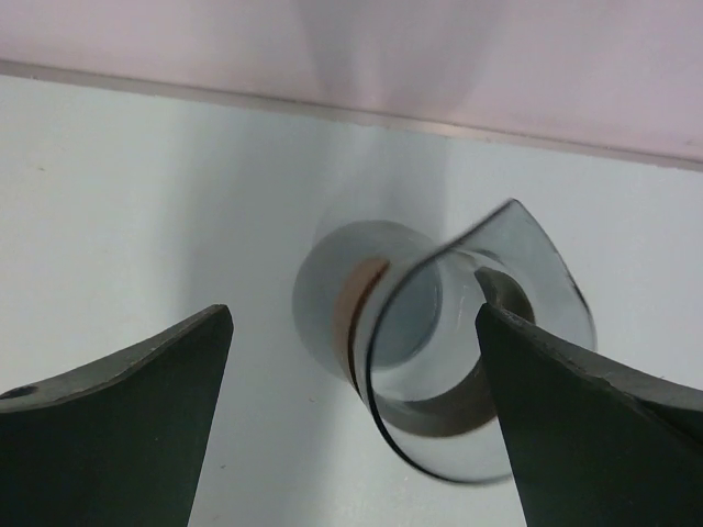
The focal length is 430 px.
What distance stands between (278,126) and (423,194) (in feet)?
0.34

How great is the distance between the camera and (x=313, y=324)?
0.843ft

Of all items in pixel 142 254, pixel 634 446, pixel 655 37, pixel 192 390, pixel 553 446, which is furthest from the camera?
pixel 142 254

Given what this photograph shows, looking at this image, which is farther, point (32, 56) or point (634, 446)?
point (32, 56)

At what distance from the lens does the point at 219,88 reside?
270mm

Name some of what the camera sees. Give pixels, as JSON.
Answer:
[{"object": "grey see-through cup", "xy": [406, 331]}]

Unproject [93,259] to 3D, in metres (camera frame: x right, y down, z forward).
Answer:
(-0.159, -0.004, 0.257)

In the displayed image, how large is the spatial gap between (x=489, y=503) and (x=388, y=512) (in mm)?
58

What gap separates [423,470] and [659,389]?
193mm

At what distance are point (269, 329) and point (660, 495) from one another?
0.21 meters

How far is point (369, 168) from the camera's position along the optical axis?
0.28 m

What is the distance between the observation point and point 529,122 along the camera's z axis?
26.5 cm

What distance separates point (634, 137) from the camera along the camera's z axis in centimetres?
26.7

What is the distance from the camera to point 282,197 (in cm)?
26.9

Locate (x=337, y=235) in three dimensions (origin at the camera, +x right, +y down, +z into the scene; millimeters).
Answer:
(-11, -19, 267)

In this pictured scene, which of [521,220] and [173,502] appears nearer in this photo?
[173,502]

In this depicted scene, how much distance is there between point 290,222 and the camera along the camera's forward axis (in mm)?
267

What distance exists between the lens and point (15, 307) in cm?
25.0
